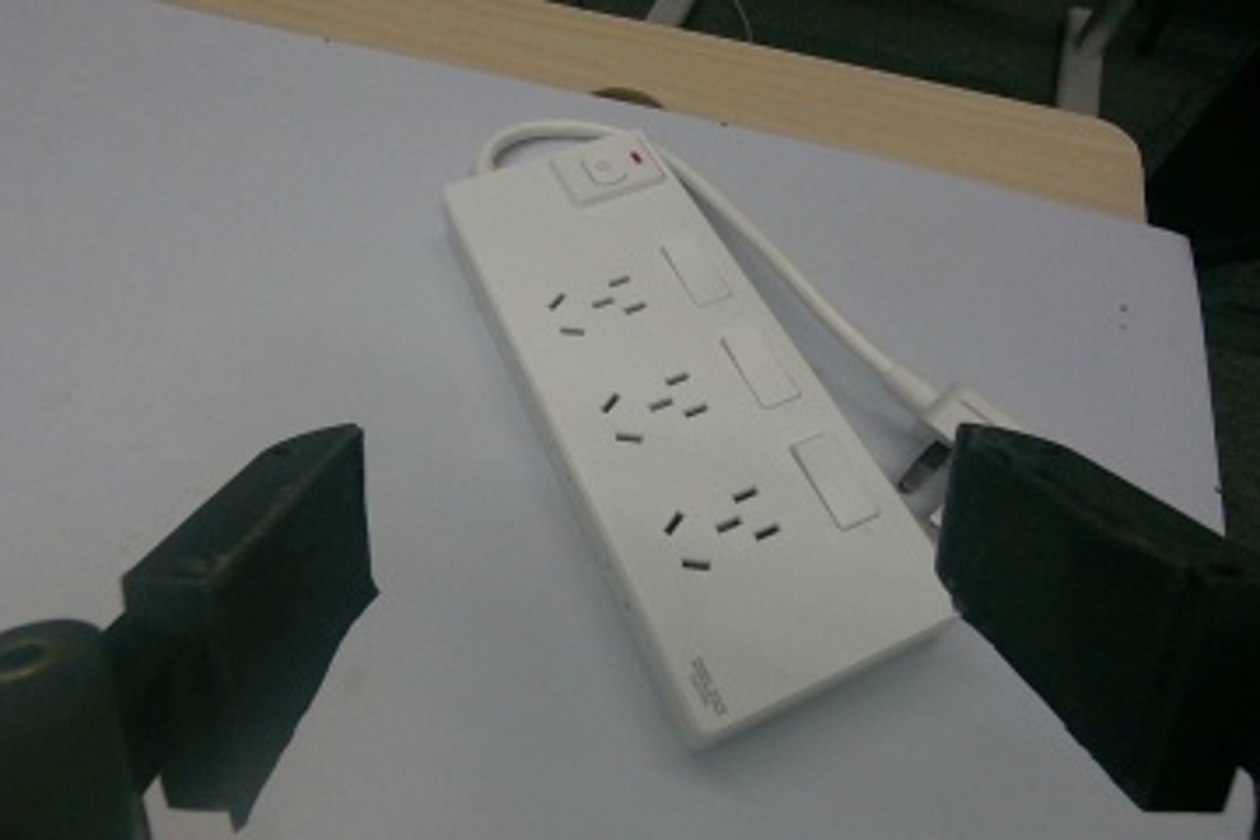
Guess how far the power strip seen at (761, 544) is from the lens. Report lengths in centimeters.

21.5 centimeters

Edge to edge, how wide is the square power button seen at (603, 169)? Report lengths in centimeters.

3.6 centimeters

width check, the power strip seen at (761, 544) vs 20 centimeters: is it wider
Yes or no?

No

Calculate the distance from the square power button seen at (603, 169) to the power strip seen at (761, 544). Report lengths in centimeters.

15.5 centimeters

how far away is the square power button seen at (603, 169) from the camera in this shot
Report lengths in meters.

0.287 meters

